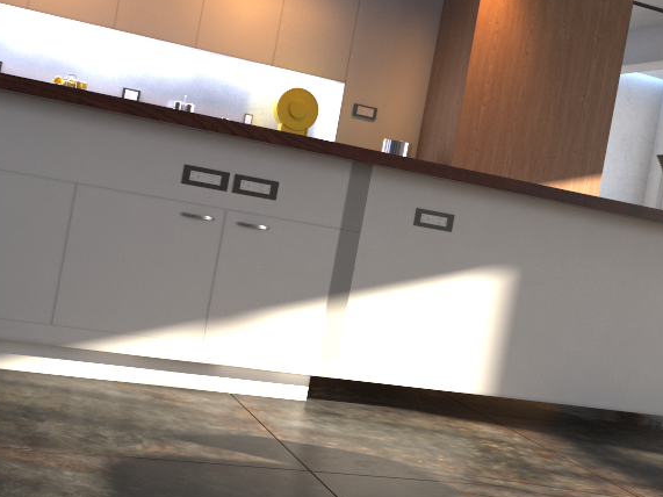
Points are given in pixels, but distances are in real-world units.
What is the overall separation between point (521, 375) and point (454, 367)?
0.31 metres

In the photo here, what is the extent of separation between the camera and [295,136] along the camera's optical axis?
359 cm

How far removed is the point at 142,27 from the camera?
241 inches

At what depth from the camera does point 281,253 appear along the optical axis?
3.74 m

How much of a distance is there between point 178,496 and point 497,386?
6.35 feet

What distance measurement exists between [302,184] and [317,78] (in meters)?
2.95

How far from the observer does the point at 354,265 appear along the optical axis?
151 inches

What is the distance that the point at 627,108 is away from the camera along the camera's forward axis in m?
17.4

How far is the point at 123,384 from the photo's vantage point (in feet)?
11.8

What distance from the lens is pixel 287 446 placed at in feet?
10.2

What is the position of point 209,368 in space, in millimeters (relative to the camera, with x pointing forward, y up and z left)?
(3751, -434, 438)

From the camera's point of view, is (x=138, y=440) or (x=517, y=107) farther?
(x=517, y=107)

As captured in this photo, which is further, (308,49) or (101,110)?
(308,49)

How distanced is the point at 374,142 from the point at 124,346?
11.1 feet

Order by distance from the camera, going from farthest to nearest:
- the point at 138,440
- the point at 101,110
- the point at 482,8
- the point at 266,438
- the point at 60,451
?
the point at 482,8 > the point at 101,110 > the point at 266,438 > the point at 138,440 > the point at 60,451

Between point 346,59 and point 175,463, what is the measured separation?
13.9ft

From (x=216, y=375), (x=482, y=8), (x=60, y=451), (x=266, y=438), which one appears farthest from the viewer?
(x=482, y=8)

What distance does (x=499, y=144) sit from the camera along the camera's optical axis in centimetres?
631

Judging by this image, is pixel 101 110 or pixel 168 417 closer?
pixel 168 417

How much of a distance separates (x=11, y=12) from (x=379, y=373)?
353cm

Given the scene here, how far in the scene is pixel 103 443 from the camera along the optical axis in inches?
110

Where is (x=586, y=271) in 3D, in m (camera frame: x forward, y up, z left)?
(4.16, -0.09, -1.04)

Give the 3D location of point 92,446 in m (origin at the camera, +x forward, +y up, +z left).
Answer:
(2.74, -0.52, 0.62)
